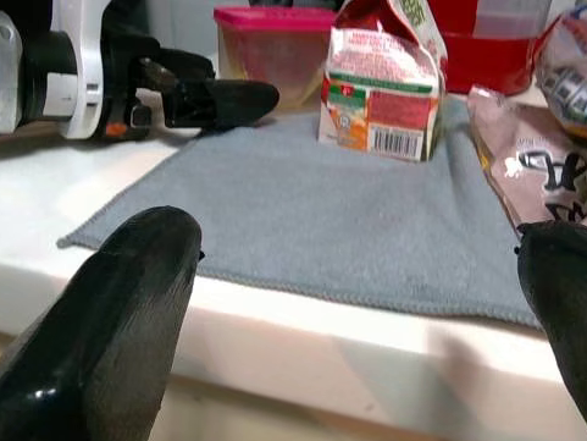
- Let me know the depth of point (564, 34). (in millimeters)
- It's about 202 mm away.
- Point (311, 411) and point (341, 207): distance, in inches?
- Looks like 3.3 in.
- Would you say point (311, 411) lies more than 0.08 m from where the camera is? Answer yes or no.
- yes
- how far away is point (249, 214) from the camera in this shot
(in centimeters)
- Estimated at 21.1 cm.
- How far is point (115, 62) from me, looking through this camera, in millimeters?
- Estimated at 265 mm.
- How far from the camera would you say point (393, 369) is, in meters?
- It's roughly 0.156 m from the lens.
